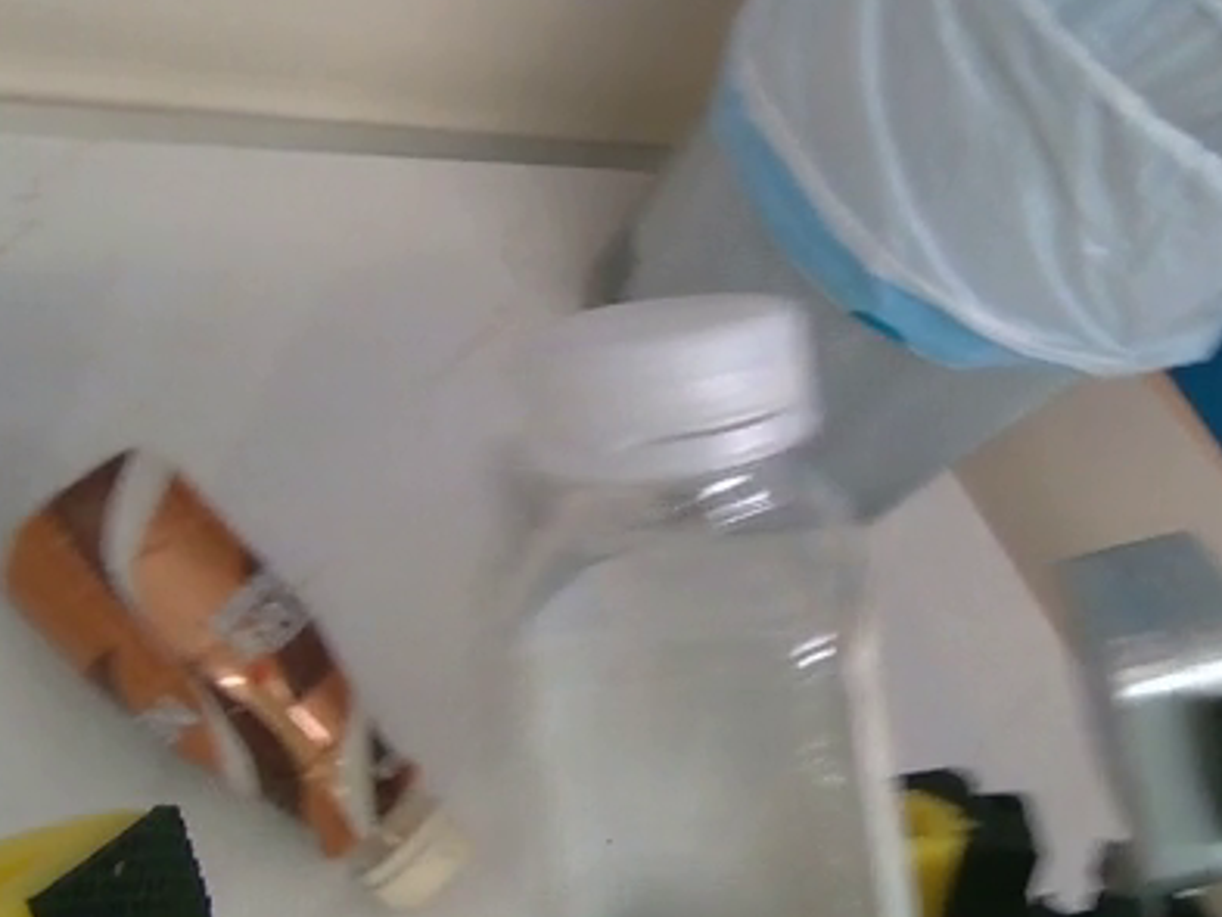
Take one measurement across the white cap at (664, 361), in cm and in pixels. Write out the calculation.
Real span ≈ 2.5 cm
Opposite edges: (657, 299), (679, 475)
Span in pixels = sqrt((679 - 657)^2 + (475 - 299)^2) = 177 px
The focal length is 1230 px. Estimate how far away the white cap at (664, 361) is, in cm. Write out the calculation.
Distance from the camera = focal length * real span / span in pixels = 1230 * 2.5 / 177 = 17.4 cm
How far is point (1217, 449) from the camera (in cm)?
69.0
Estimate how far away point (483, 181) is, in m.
0.639
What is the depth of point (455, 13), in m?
0.601
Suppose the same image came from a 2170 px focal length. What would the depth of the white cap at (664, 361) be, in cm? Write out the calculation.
Distance from the camera = focal length * real span / span in pixels = 2170 * 2.5 / 177 = 30.6 cm
